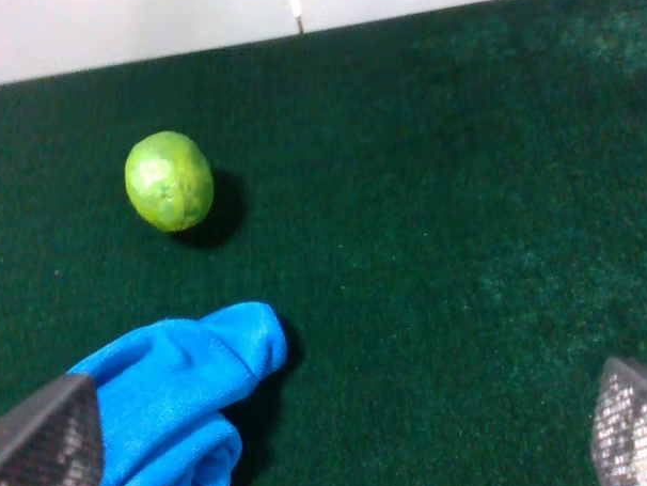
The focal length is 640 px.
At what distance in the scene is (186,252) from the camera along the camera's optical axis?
0.504m

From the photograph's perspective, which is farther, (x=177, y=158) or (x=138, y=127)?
(x=138, y=127)

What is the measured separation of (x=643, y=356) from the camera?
15.83 inches

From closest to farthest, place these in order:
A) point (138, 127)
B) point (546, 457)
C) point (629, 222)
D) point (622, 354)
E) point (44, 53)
point (546, 457)
point (622, 354)
point (629, 222)
point (138, 127)
point (44, 53)

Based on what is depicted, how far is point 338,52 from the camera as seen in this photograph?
61.6cm

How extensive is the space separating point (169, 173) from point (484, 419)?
277mm

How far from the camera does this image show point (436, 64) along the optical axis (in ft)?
1.925

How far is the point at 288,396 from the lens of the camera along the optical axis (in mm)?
422

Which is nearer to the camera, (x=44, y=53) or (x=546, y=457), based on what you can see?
(x=546, y=457)

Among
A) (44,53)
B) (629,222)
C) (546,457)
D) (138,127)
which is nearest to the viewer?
(546,457)

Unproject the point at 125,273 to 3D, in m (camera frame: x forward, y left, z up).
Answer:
(0.501, 0.153, -0.024)

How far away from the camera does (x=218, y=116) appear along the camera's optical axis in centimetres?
59.0

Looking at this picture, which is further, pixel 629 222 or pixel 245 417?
pixel 629 222

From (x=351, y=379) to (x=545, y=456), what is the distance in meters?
0.124

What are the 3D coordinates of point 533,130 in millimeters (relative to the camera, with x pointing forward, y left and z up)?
(523, -169, 90)

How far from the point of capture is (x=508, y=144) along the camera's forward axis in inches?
20.42

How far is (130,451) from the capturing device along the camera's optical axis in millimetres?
360

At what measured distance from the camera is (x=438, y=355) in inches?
16.64

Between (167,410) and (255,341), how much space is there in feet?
0.252

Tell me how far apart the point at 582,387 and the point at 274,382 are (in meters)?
0.194

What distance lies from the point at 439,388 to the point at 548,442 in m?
0.070

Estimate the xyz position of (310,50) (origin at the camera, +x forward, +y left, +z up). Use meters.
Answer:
(0.625, 0.013, 0.185)

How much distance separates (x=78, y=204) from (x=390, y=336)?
0.967 ft
